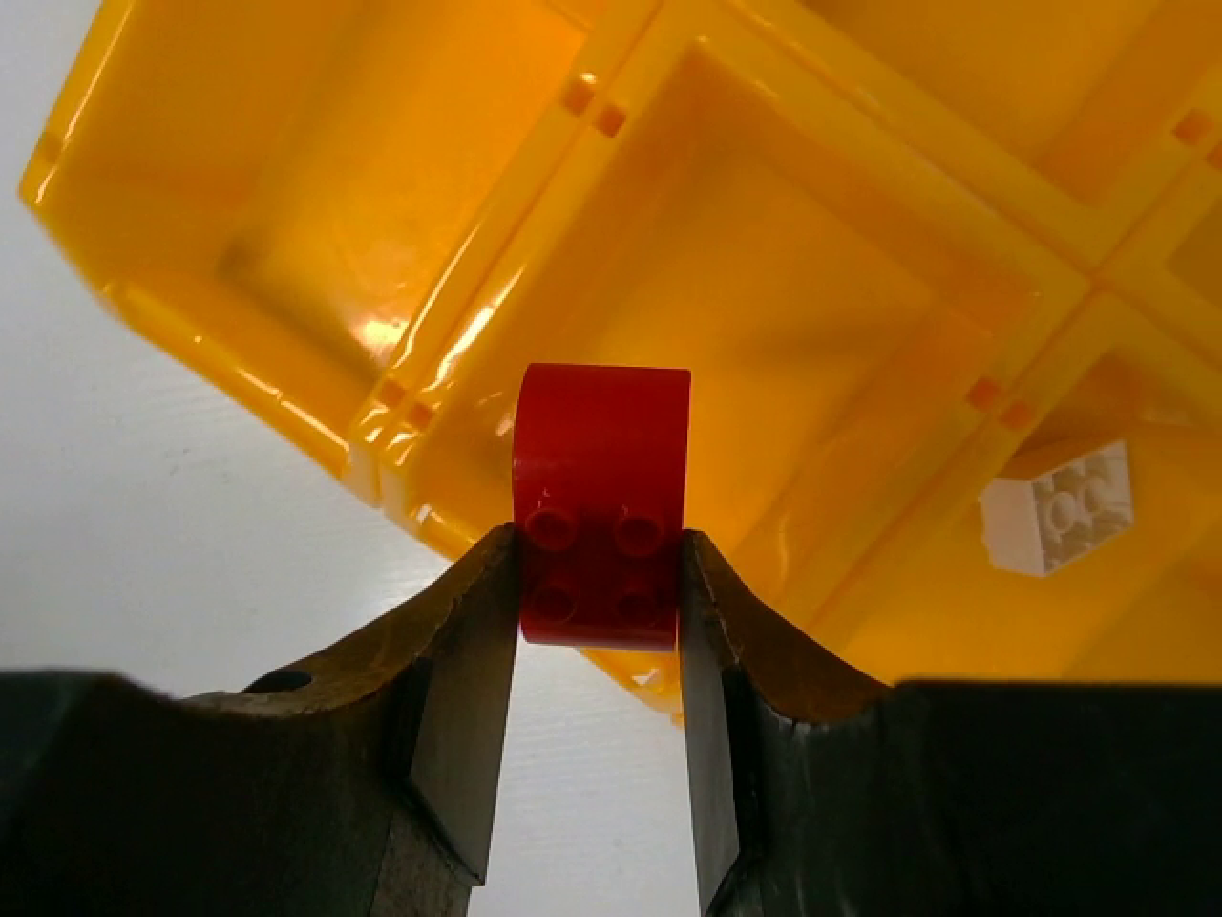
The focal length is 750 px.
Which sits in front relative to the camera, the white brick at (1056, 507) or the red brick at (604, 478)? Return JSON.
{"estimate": "red brick"}
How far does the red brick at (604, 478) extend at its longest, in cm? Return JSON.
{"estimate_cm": 5.5}
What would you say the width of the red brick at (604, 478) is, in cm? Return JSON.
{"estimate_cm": 3.1}
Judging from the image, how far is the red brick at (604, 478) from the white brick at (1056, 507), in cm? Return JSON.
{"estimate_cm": 16.8}
